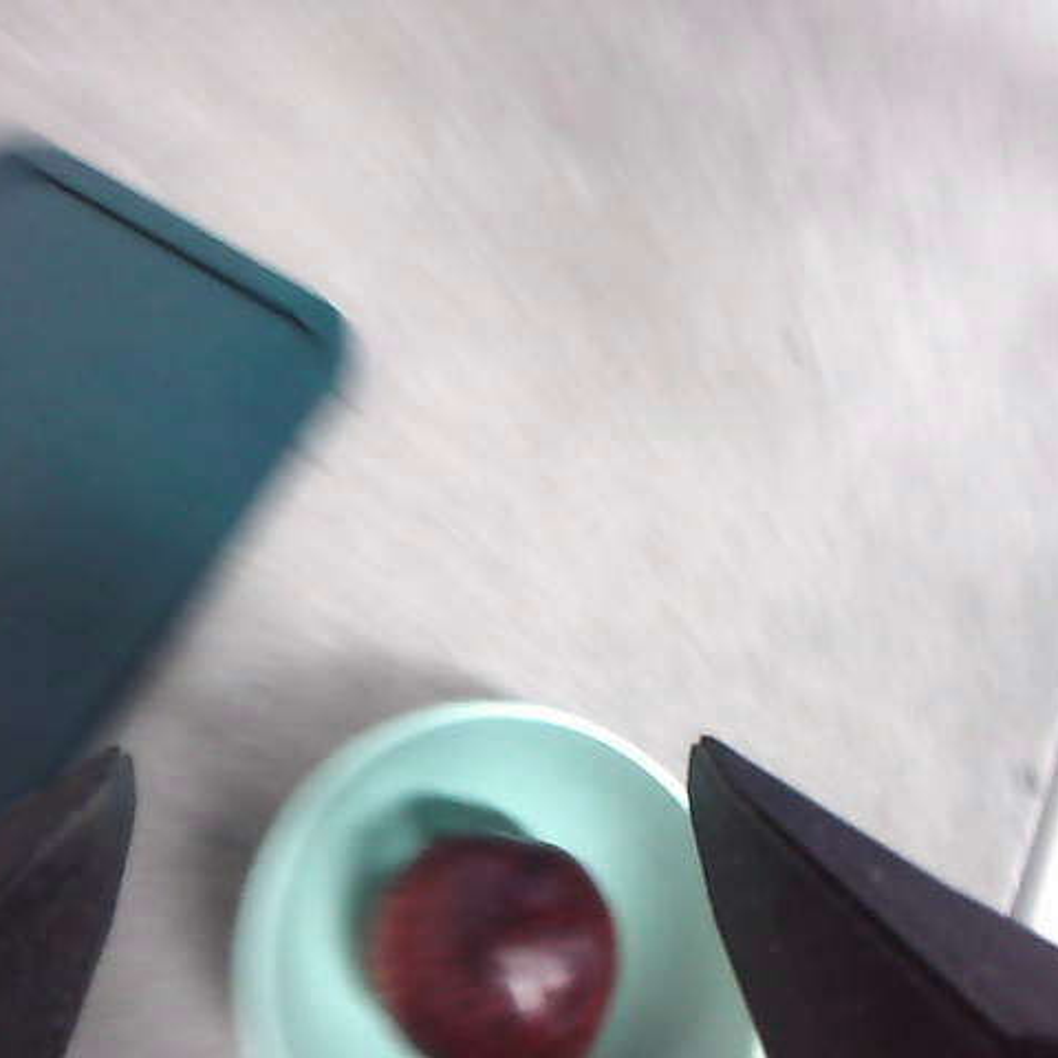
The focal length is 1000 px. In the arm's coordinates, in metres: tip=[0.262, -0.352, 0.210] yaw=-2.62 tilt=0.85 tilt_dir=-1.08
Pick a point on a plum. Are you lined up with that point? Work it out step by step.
Plum: pixel (492, 951)
Going straight down, the gripper lands at: (405, 916)
Offset right in the image ≈ 0.020 m
Offset up in the image ≈ -0.009 m
Image right, in the arm's axes = (cos(yaw), sin(yaw)) = (cos(-2.62), sin(-2.62)) = (-0.867, -0.498)
Image up, in the arm's axes = (-sin(yaw), cos(yaw)) = (0.498, -0.867)
Move = offset right * image right + offset up * image up = 0.020 * (-0.867, -0.498) + (-0.009) * (0.498, -0.867) = (-0.022, -0.002) m
New position = tip + move = (0.262, -0.352) + (-0.022, -0.002) = (0.240, -0.354) m
Length of the move = sqrt((-0.022)^2 + (-0.002)^2) = 0.022 m
Lined up (within 0.02 m)? 0.022 >= 0.02, so no
